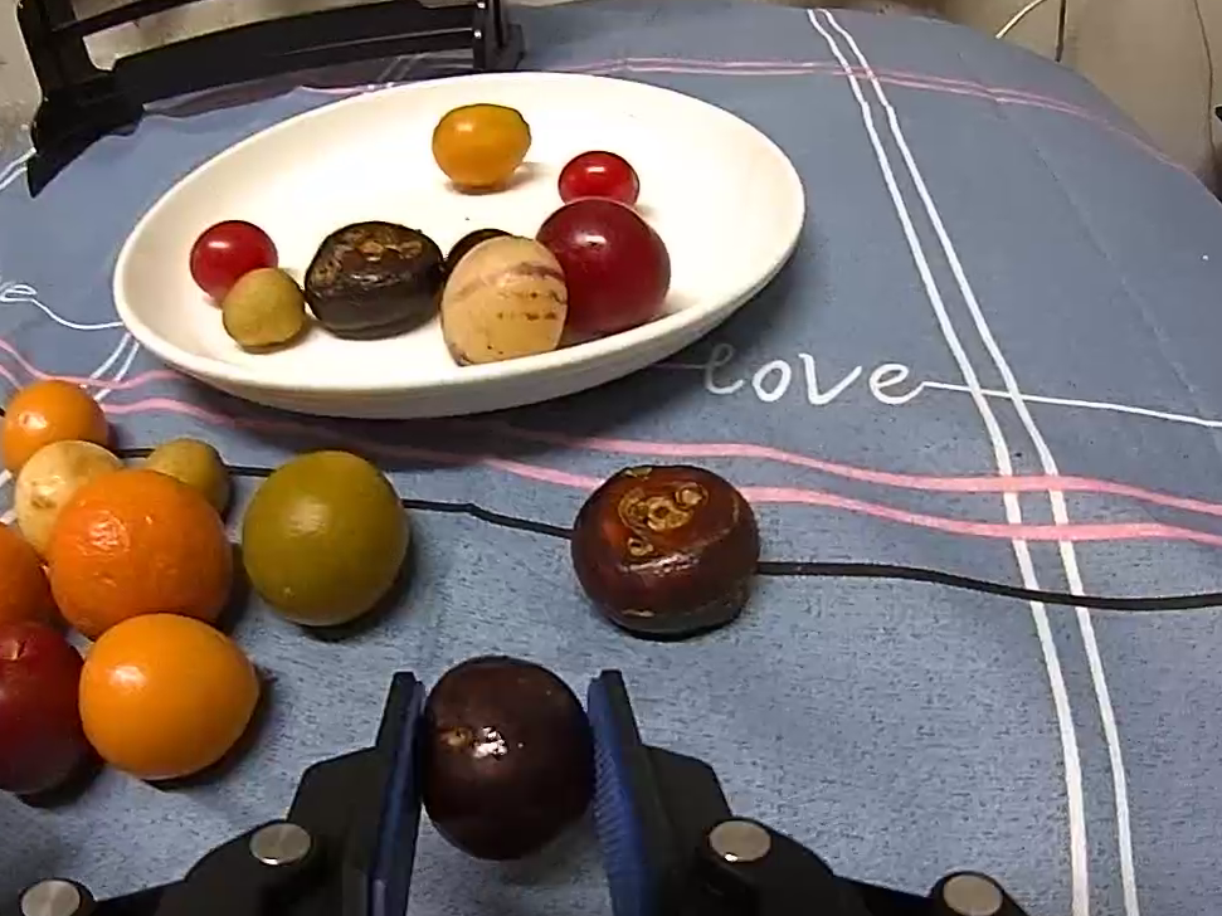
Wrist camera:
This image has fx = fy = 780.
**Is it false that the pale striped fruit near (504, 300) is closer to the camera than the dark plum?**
yes

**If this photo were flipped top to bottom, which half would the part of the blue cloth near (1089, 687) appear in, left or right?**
right

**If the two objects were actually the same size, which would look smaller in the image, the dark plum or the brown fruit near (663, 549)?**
the brown fruit

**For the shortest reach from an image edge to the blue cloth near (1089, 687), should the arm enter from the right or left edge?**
right

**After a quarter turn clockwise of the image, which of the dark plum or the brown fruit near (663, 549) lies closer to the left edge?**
the dark plum

